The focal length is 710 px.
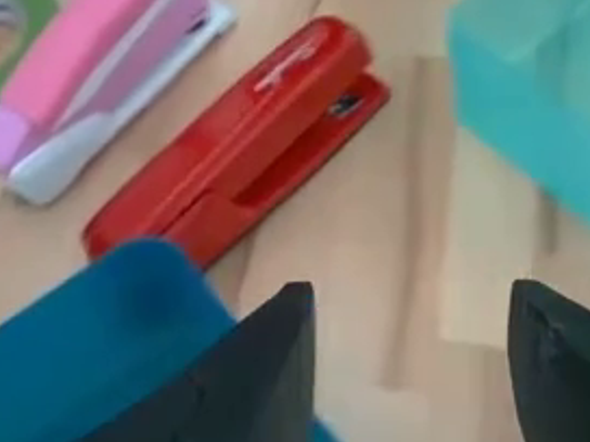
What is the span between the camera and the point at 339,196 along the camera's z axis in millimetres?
359

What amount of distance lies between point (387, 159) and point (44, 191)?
0.576 ft

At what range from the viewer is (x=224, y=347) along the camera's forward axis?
8.1 centimetres

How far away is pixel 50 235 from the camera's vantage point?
0.362 m

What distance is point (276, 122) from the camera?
0.323 metres

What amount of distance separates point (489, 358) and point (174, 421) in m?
0.263

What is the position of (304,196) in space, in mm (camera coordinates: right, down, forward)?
(6, -13, 361)

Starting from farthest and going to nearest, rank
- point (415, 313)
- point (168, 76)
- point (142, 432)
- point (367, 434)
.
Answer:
point (168, 76)
point (415, 313)
point (367, 434)
point (142, 432)

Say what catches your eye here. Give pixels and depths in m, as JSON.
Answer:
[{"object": "red stapler", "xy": [241, 141], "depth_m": 0.316}]

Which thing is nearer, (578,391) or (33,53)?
(578,391)

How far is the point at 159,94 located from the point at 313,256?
0.463 ft

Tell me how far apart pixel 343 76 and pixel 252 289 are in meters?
0.112

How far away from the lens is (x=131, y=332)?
1.022 ft

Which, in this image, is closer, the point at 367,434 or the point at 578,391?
the point at 578,391

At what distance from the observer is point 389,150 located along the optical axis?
371 mm

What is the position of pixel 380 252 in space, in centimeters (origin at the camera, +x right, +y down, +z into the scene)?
(4.2, 1.5, 33.9)

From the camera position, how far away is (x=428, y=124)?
0.379 meters

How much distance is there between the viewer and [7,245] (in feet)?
1.185
